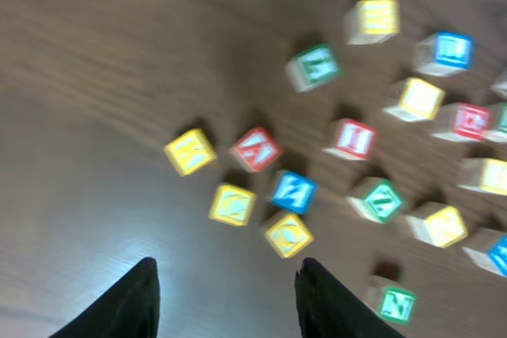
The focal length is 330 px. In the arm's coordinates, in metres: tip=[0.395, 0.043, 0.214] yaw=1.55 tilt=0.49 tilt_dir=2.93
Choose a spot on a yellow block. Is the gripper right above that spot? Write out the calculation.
Yellow block: at (189, 152)
Where the gripper would land: (200, 201)
Offset right in the picture ≈ -0.011 m
Offset up in the picture ≈ 0.045 m
Picture right, in the arm's axes = (cos(yaw), sin(yaw)) = (cos(1.55), sin(1.55)) = (0.021, 1.000)
Picture up, in the arm's axes = (-sin(yaw), cos(yaw)) = (-1.000, 0.021)
Move = offset right × picture right + offset up × picture up = -0.011 × (0.021, 1.000) + 0.045 × (-1.000, 0.021) = (-0.045, -0.010) m
Target = tip + move = (0.395, 0.043) + (-0.045, -0.010) = (0.350, 0.033) m
Length of the move = √((-0.045)² + (-0.010)²) = 0.046 m
Lined up (within 0.02 m)? 0.046 ≥ 0.02, so no
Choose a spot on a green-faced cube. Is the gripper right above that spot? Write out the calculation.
Green-faced cube: at (312, 68)
Where the gripper would land: (200, 201)
Offset right in the picture ≈ 0.096 m
Offset up in the picture ≈ 0.120 m
Picture right, in the arm's axes = (cos(yaw), sin(yaw)) = (cos(1.55), sin(1.55)) = (0.021, 1.000)
Picture up, in the arm's axes = (-sin(yaw), cos(yaw)) = (-1.000, 0.021)
Move = offset right × picture right + offset up × picture up = 0.096 × (0.021, 1.000) + 0.120 × (-1.000, 0.021) = (-0.118, 0.099) m
Target = tip + move = (0.395, 0.043) + (-0.118, 0.099) = (0.277, 0.142) m
Length of the move = √((-0.118)² + 0.099²) = 0.154 m
Lined up (within 0.02 m)? 0.154 ≥ 0.02, so no
